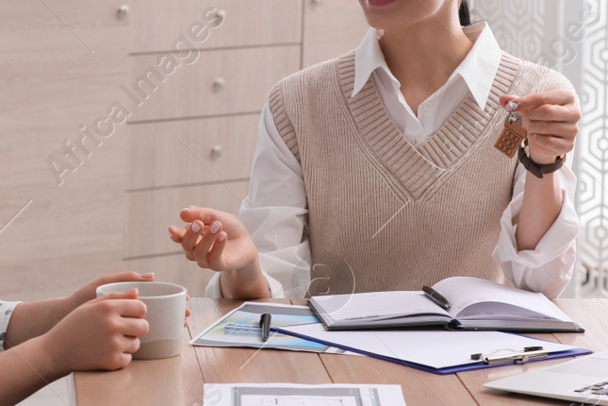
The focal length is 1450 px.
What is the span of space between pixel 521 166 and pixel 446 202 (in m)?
0.13

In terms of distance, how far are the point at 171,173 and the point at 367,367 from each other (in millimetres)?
2598

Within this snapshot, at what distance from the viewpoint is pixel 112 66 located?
13.7 ft

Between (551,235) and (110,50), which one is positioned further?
(110,50)

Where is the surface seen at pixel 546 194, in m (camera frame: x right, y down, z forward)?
(0.37, -0.02, 2.32)

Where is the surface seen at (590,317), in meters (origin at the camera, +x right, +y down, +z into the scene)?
(0.40, 0.16, 2.11)

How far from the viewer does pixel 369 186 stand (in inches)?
96.3

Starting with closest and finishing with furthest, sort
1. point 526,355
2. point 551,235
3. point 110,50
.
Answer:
point 526,355
point 551,235
point 110,50

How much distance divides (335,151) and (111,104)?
1.81 metres

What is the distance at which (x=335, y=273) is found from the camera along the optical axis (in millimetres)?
2442

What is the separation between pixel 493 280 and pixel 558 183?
212 millimetres

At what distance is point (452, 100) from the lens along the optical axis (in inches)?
98.5

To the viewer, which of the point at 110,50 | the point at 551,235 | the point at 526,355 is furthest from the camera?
the point at 110,50

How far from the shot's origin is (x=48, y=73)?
13.3 ft

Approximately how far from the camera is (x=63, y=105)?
4096mm

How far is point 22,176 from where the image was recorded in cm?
407

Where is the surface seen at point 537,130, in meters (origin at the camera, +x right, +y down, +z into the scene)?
(0.35, -0.11, 2.24)

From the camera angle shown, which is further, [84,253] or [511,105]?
[84,253]

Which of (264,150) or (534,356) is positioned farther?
(264,150)

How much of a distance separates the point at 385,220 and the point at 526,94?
0.33m

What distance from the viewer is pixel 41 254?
163 inches

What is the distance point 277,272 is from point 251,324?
1.34ft

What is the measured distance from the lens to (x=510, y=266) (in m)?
2.33
